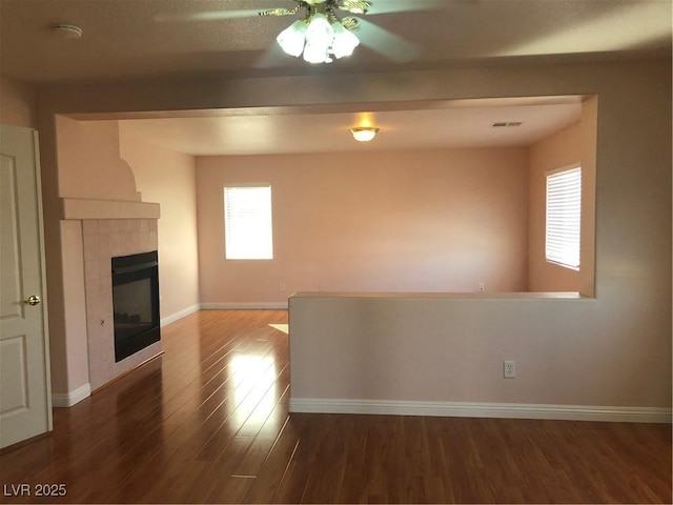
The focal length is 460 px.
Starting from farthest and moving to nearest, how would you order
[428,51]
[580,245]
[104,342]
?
[104,342], [580,245], [428,51]

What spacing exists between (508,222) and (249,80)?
16.3 feet

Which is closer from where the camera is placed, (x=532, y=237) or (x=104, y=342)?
(x=104, y=342)

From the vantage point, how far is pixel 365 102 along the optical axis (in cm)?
328

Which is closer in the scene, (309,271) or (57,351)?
(57,351)

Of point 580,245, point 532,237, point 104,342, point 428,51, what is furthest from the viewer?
point 532,237

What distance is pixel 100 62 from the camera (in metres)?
3.00

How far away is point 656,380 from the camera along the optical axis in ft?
10.5

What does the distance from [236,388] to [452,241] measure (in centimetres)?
438

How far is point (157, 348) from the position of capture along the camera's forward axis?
5.07 meters

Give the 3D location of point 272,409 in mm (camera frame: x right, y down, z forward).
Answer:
(-491, 1213, 3527)

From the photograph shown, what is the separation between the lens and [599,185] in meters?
3.17

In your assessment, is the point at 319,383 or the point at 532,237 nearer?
the point at 319,383

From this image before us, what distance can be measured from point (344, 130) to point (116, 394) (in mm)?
3669

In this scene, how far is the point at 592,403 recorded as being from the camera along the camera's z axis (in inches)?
128

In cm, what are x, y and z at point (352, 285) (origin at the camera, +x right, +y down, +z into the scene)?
(27, 54, 747)

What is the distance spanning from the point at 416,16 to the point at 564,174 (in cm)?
400

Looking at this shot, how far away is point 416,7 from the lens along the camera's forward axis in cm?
225

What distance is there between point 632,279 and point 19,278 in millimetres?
4154

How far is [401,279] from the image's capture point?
24.1 ft

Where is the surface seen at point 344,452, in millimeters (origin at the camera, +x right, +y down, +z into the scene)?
(49, 1250, 2852)

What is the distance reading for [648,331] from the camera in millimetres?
3184

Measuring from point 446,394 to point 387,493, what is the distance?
3.73ft
